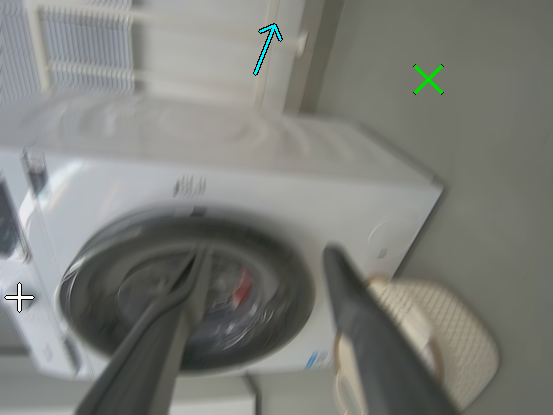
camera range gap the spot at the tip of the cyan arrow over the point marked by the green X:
56.2 cm
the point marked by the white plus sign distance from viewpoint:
47.6 cm
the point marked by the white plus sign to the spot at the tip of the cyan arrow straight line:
127.1 cm
